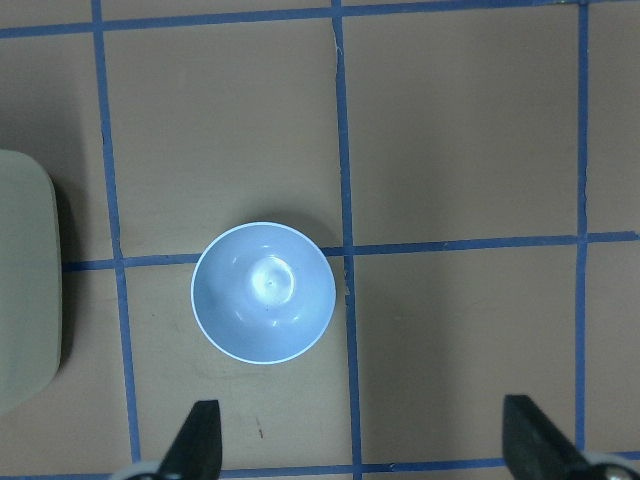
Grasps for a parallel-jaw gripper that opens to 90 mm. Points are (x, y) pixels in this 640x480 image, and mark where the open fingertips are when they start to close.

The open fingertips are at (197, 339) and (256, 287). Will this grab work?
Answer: Yes

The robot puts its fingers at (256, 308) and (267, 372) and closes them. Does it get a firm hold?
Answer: Yes

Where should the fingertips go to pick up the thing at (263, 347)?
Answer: [[201, 244], [248, 275]]

